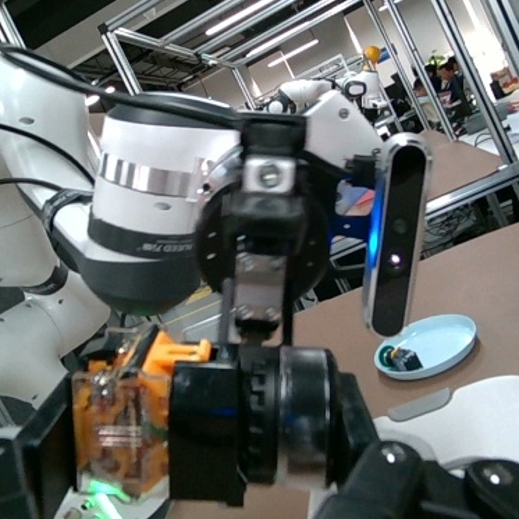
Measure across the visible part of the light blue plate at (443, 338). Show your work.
Real span ≈ 18.4 cm
Edges: (374, 365), (476, 331)
Span in pixels = sqrt((476 - 374)^2 + (365 - 331)^2) = 108 px
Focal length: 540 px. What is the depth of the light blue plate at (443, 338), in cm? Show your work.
Distance from the camera = focal length * real span / span in pixels = 540 * 18.4 / 108 = 92.0 cm
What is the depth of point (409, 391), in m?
0.85
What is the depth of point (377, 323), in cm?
28.3
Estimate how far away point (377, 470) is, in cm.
10.6
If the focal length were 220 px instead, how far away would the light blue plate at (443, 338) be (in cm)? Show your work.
Distance from the camera = focal length * real span / span in pixels = 220 * 18.4 / 108 = 37.5 cm
